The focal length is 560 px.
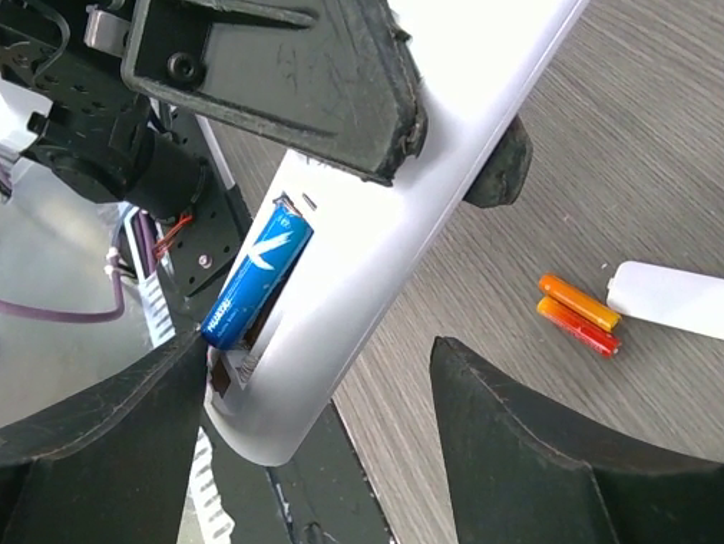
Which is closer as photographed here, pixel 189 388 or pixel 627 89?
pixel 189 388

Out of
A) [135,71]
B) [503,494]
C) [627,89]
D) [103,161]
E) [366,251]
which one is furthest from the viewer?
[103,161]

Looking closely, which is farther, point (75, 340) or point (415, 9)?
point (75, 340)

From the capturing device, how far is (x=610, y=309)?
0.28 m

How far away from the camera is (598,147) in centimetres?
31.6

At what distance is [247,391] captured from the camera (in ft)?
0.44

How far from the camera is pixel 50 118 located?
0.34 metres

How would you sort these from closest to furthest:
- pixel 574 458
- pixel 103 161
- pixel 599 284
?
1. pixel 574 458
2. pixel 599 284
3. pixel 103 161

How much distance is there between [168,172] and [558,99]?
0.28 meters

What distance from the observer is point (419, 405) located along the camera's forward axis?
1.050 feet

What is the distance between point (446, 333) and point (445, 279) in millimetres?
33

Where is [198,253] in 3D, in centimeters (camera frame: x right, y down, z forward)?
(-13.2, -1.5, 44.5)

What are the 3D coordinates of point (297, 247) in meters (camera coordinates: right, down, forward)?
(-0.015, -0.005, 0.127)

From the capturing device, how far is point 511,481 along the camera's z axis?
0.280 feet

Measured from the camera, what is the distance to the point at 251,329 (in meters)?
0.14

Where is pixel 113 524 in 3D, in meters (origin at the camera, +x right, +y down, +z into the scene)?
(-0.037, 0.038, 0.081)

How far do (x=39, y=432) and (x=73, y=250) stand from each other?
54.7 cm

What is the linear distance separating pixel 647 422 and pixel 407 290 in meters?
0.14

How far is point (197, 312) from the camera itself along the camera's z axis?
1.415 ft

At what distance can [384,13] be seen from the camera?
0.10 m

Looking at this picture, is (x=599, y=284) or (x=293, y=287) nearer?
(x=293, y=287)

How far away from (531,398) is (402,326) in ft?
0.80

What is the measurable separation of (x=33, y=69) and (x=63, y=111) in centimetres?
9.6
